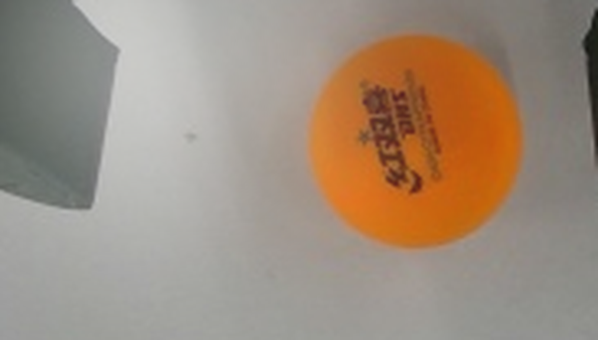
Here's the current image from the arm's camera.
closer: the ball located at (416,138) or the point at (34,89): point at (34,89)
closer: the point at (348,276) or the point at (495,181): point at (495,181)
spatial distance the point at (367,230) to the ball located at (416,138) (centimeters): 2
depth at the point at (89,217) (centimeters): 16
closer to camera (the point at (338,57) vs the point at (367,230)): point at (367,230)
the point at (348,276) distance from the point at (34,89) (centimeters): 8
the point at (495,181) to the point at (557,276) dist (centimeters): 5
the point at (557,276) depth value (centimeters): 15
